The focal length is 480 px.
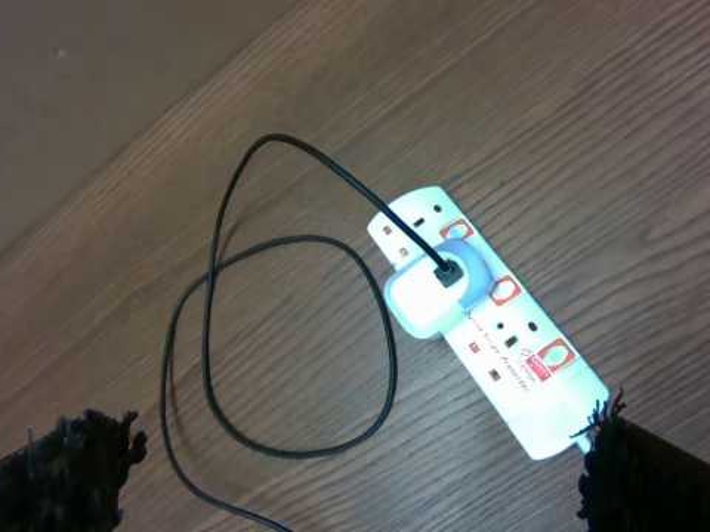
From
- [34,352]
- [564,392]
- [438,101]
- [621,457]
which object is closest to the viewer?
[621,457]

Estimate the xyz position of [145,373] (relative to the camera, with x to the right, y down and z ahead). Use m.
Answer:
(-0.194, 0.099, 0.447)

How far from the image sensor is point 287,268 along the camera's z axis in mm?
419

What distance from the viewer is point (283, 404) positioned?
0.39m

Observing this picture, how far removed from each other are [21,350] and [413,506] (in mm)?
435

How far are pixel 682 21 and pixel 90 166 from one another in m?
0.56

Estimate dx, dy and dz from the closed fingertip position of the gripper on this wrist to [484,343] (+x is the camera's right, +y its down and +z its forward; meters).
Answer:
(0.086, 0.018, 0.229)

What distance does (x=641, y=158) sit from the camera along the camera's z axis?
0.34 m

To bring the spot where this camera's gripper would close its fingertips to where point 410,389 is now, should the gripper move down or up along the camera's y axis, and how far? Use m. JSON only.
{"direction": "down", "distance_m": 0.058}

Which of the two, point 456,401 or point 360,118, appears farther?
point 360,118

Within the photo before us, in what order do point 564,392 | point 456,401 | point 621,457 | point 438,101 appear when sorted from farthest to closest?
point 438,101, point 456,401, point 564,392, point 621,457

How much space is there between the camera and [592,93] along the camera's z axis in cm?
35.8

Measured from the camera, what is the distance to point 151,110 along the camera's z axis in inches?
19.62

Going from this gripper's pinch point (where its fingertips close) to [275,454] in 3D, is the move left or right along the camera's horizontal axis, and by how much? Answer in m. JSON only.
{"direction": "left", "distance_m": 0.064}

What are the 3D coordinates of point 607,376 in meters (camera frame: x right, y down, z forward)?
(0.169, 0.074, 0.317)

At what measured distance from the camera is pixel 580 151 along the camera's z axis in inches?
13.90

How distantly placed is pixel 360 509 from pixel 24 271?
44.5 centimetres

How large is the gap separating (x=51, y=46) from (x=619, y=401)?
0.52 meters

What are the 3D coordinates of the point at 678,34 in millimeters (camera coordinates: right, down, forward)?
(238, -170, 345)

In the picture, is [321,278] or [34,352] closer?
[321,278]

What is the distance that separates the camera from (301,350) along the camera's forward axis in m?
0.40

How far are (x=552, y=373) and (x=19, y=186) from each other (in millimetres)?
532

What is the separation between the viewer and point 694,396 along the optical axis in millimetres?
298

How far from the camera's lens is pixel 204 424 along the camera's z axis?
0.41 meters

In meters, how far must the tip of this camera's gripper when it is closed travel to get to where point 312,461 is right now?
0.30

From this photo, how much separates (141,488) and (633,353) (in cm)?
41.1
